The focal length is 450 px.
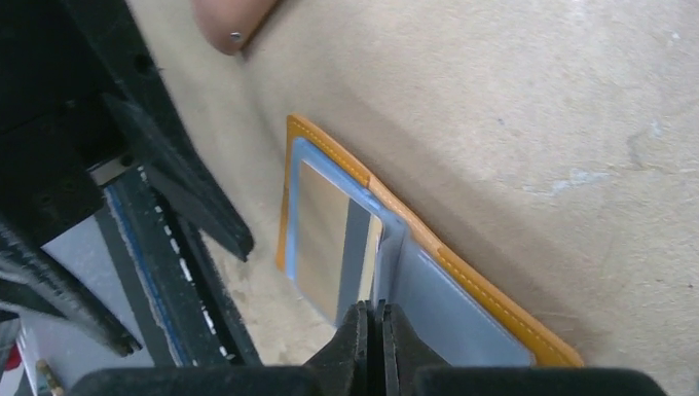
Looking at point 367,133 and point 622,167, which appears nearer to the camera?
point 622,167

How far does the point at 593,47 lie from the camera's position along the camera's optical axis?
0.480 feet

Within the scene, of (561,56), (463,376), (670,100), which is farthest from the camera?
(561,56)

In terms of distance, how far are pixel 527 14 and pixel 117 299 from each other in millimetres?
438

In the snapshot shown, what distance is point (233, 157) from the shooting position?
11.66 inches

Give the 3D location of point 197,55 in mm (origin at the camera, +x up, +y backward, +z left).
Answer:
(96, -310, 101)

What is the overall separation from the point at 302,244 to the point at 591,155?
0.447 ft

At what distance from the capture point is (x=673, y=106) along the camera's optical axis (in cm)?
13.2

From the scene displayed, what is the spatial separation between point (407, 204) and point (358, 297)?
0.158 ft

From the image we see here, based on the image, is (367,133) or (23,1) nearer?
(23,1)

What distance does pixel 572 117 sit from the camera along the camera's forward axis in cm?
15.3

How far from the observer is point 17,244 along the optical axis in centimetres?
14.8

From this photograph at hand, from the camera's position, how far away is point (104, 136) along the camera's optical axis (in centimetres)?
21.0

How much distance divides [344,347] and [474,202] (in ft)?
0.34

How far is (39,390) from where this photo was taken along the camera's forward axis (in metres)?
0.63

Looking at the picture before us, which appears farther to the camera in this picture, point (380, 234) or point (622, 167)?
point (380, 234)

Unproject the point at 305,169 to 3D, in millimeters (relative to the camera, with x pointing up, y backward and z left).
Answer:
(13, -206, 19)

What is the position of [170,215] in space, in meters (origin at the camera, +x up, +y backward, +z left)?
(-0.015, -0.372, 0.144)

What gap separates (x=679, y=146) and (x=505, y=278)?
77 mm

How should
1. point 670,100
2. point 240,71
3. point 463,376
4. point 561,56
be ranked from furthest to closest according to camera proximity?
1. point 240,71
2. point 561,56
3. point 670,100
4. point 463,376

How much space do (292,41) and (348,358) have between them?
19.6cm

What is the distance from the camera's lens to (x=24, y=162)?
183mm

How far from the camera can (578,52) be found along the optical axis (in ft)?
0.49
